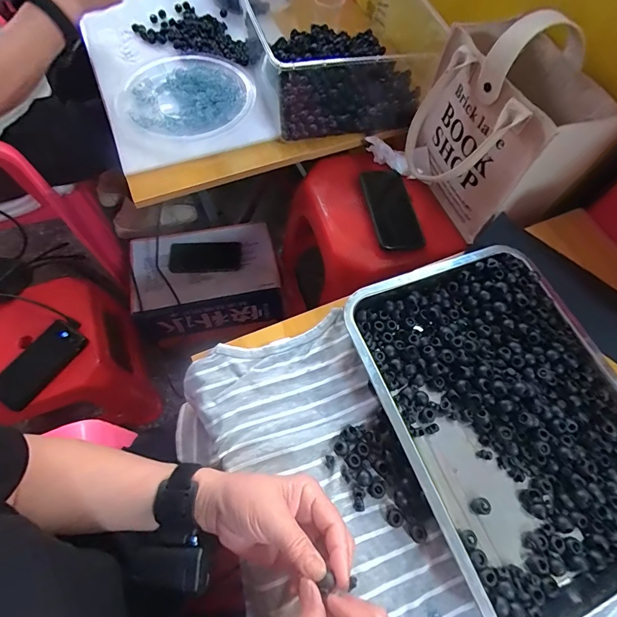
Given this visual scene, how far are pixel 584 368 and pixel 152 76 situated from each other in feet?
2.624

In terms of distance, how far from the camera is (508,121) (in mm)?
453

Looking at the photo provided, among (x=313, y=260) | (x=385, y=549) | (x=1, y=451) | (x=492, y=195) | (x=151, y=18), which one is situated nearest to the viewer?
(x=1, y=451)

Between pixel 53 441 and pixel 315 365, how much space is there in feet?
0.878

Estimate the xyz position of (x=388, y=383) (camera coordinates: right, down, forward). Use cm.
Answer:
(8.7, 8.1, 41.3)

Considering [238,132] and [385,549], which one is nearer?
[385,549]

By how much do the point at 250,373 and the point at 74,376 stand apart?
0.432 meters

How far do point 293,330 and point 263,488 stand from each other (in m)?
0.182

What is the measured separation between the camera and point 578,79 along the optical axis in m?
0.465

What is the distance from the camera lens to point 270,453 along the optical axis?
1.274 feet

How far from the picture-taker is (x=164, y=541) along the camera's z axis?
0.343 m

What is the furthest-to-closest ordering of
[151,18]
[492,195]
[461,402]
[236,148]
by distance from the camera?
1. [151,18]
2. [236,148]
3. [492,195]
4. [461,402]

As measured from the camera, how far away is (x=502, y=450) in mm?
396

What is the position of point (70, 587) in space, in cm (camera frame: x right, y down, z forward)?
(-18.9, 22.1, 30.6)

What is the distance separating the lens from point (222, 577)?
51.0 cm

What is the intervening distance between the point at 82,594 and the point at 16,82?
0.643 meters

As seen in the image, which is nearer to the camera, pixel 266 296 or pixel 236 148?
pixel 236 148

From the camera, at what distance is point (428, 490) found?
0.348 metres

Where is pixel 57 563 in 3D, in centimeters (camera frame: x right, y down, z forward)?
(-19.9, 20.2, 30.5)

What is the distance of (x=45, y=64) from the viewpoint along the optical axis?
0.609 metres

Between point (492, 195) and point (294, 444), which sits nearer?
point (294, 444)

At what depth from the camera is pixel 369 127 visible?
63.9 centimetres

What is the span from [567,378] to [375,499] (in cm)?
24.7
